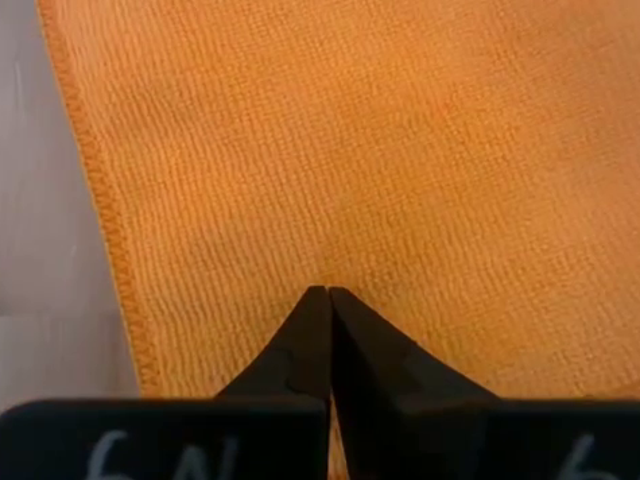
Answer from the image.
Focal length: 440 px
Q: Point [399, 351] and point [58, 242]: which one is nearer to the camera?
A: Point [399, 351].
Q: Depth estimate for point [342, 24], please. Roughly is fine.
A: About 5 in.
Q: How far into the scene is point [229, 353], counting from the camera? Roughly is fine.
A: About 4 in.
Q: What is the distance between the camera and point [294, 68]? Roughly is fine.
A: About 5 in.
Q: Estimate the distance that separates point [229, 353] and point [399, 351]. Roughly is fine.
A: About 2 in.
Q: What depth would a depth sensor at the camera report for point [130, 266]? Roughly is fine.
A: About 4 in.
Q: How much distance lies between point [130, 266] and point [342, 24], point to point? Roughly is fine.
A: About 3 in.
